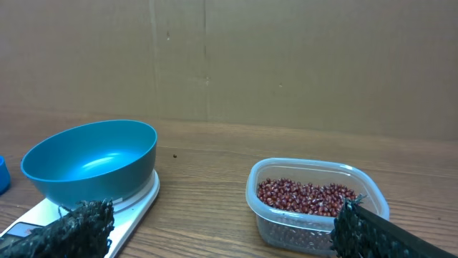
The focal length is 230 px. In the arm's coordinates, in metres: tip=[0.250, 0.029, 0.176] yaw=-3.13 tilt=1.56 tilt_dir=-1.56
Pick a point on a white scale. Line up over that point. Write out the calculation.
White scale: at (130, 220)
Where the gripper would land: below the picture
Error right in the picture ≈ -0.127 m
Error up in the picture ≈ 0.150 m
Picture right, in the arm's axes = (cos(yaw), sin(yaw)) = (cos(-3.13), sin(-3.13)) = (-1.000, -0.012)
Picture up, in the arm's axes = (-sin(yaw), cos(yaw)) = (0.012, -1.000)
Move = error right × picture right + error up × picture up = -0.127 × (-1.000, -0.012) + 0.150 × (0.012, -1.000) = (0.129, -0.148) m
New position = tip + move = (0.250, 0.029) + (0.129, -0.148) = (0.379, -0.119) m
Distance to move = √(0.129² + (-0.148)²) = 0.196 m
Lined up before moving (within 0.02 m)? 0.196 ≥ 0.02, so no
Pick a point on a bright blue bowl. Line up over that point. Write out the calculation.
Bright blue bowl: at (91, 159)
Where the gripper would land: below the picture
Error right in the picture ≈ -0.227 m
Error up in the picture ≈ 0.251 m
Picture right, in the arm's axes = (cos(yaw), sin(yaw)) = (cos(-3.13), sin(-3.13)) = (-1.000, -0.012)
Picture up, in the arm's axes = (-sin(yaw), cos(yaw)) = (0.012, -1.000)
Move = error right × picture right + error up × picture up = -0.227 × (-1.000, -0.012) + 0.251 × (0.012, -1.000) = (0.230, -0.248) m
New position = tip + move = (0.250, 0.029) + (0.230, -0.248) = (0.480, -0.219) m
Distance to move = √(0.230² + (-0.248)²) = 0.338 m
Lined up before moving (within 0.02 m)? 0.338 ≥ 0.02, so no
